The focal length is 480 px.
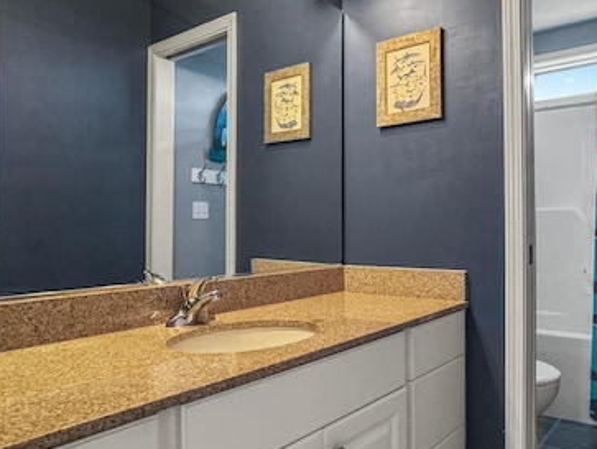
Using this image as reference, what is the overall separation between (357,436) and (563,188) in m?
2.08

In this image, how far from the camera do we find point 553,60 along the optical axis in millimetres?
2946

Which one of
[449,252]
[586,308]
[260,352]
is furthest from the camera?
[586,308]

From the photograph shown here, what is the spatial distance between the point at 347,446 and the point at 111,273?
75 cm

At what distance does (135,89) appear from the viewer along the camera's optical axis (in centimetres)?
139

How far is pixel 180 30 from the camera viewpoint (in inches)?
59.8

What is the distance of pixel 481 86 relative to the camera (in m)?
1.58

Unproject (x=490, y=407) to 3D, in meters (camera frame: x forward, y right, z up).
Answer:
(1.53, 0.66, -0.62)

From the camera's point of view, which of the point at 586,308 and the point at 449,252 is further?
the point at 586,308

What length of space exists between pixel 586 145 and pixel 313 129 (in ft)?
5.32

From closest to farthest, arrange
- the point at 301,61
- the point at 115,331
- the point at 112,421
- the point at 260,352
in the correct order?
the point at 112,421
the point at 260,352
the point at 115,331
the point at 301,61

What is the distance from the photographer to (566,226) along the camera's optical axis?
2535mm

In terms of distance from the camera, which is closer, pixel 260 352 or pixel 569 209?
pixel 260 352

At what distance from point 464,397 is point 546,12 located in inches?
95.7

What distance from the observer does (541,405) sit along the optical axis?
1878 millimetres

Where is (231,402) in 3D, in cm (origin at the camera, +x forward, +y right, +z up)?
(89, -12, -32)

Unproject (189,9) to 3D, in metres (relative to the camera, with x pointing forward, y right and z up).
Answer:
(1.54, -0.31, 0.64)

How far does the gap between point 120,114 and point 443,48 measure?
3.53 feet

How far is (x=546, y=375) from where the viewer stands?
6.48ft

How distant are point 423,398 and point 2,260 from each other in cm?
112

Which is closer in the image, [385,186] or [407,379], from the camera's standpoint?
[407,379]

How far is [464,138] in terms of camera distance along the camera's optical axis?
161cm

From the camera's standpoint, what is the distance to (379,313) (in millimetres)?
1428
